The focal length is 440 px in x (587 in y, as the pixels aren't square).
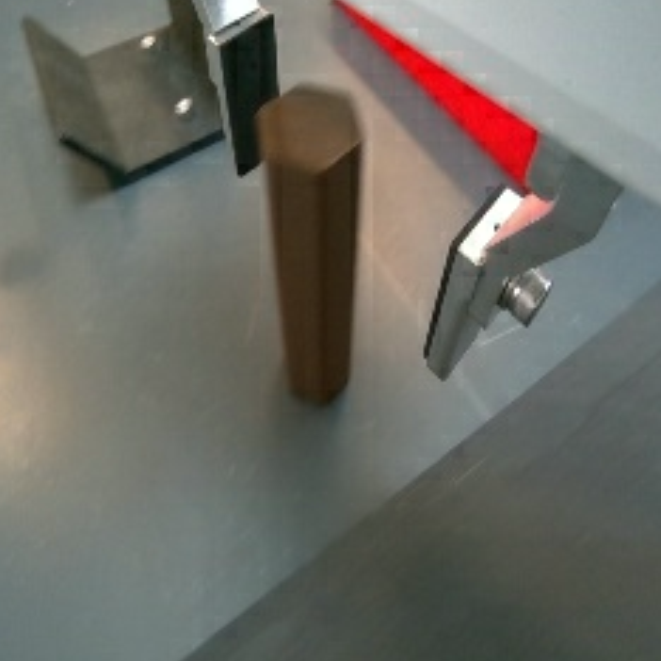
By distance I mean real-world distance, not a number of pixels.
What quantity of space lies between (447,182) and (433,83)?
0.07 metres

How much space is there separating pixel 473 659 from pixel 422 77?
0.932ft

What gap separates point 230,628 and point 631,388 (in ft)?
0.52

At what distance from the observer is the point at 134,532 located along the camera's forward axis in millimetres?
174

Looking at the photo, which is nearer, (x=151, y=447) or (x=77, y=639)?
(x=77, y=639)

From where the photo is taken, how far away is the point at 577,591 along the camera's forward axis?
104 mm

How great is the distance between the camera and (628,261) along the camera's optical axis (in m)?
0.24

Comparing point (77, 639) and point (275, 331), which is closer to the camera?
point (77, 639)

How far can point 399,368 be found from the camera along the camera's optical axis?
0.21 m

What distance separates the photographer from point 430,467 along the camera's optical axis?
0.579 feet

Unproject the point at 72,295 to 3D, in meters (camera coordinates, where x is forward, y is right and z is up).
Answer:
(0.227, -0.136, 0.014)

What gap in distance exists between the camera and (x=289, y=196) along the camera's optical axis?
0.13 m

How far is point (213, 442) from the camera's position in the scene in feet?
0.63

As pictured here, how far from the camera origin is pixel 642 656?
0.09m

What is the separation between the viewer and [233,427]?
194 millimetres

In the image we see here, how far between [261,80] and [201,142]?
0.15 metres

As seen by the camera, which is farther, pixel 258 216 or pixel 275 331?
pixel 258 216

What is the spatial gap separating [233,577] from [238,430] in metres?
0.05

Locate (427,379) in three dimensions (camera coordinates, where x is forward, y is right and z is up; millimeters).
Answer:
(206, 45, -17)

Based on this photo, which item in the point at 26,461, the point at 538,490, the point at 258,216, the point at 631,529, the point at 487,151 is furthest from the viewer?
the point at 487,151

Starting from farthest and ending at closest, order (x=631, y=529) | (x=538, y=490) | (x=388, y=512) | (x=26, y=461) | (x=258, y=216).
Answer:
(x=258, y=216)
(x=26, y=461)
(x=388, y=512)
(x=538, y=490)
(x=631, y=529)

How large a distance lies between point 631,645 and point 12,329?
260 mm

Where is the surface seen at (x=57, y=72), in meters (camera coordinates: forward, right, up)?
(0.270, -0.172, 0.123)
